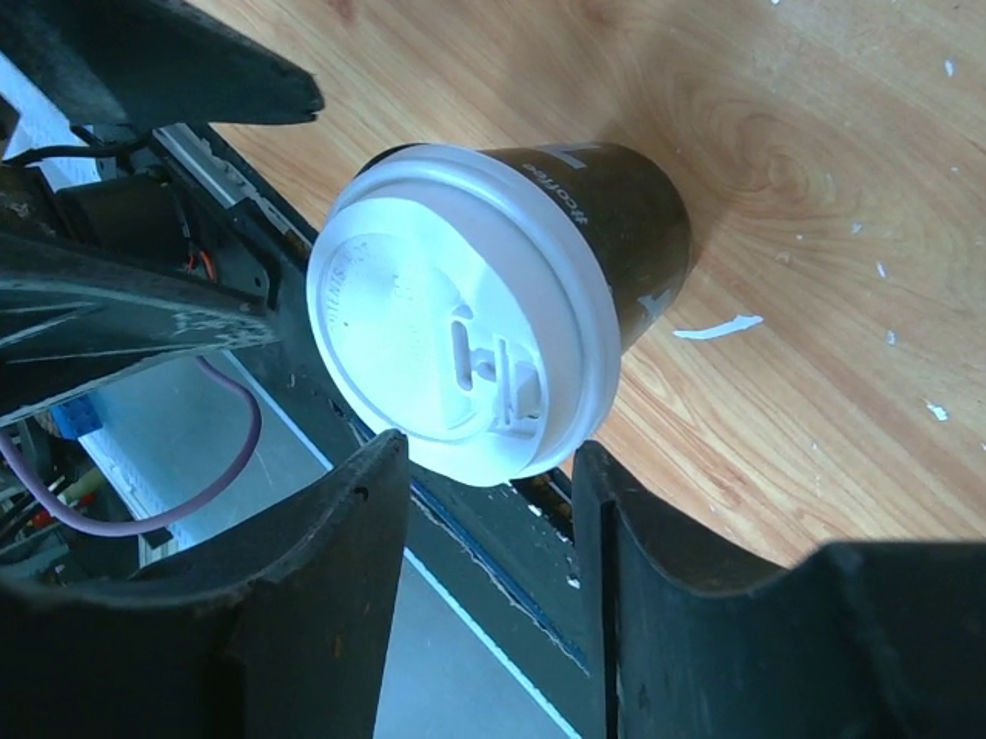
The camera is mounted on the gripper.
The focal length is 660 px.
1. If I'm looking through this camera, how far away is the white lid near 462,331? Tell me briefly.
Estimated at 15.6 centimetres.
2. What lateral correction lines the TCP up with the white lid near 462,331? Tell me briefly.
Probably 0.7 centimetres to the left.
